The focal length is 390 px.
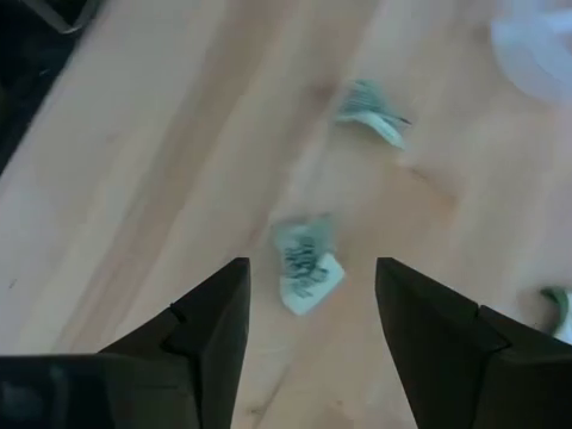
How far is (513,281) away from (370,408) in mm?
104

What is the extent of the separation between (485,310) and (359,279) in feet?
0.445

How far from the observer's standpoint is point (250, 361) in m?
0.206

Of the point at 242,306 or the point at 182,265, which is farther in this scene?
the point at 182,265

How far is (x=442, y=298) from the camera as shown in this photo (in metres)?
0.081

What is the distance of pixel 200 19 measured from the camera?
0.716 feet

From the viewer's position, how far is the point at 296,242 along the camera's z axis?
19.9 centimetres

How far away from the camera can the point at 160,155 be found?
0.697 feet

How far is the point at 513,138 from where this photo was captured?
217mm

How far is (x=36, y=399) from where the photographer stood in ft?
0.111

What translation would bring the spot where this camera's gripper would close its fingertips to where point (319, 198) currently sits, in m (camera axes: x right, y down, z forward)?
(0.008, -0.027, 0.103)

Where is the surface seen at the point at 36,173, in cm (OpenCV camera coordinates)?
(-13.7, -2.2, 21.0)

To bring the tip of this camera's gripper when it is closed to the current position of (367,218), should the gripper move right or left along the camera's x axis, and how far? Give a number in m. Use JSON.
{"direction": "right", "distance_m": 0.034}

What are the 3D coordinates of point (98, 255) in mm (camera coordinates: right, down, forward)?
(-101, 22, 208)

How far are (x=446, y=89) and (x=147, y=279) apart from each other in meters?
0.195

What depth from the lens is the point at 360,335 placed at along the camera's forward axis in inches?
8.21

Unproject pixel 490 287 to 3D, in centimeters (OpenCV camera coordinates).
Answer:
(11.2, 4.0, 21.1)

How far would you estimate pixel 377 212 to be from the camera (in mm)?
213

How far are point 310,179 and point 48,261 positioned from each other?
148 millimetres

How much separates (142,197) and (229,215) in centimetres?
4.8

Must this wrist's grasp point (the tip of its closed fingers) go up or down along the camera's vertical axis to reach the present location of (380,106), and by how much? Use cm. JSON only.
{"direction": "up", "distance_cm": 7.5}

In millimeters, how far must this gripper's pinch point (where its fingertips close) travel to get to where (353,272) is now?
105

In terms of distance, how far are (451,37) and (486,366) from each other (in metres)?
0.212

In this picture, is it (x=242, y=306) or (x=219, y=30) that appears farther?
(x=219, y=30)
